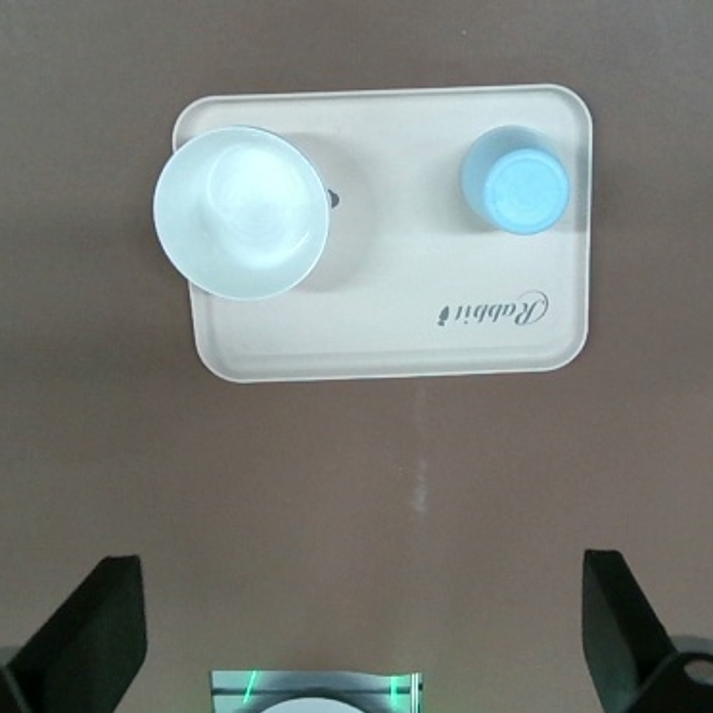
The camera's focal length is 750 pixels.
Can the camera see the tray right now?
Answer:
Yep.
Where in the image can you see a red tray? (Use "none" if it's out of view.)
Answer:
none
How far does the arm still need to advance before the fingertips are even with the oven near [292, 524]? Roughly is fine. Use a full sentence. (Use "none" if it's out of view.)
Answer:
none
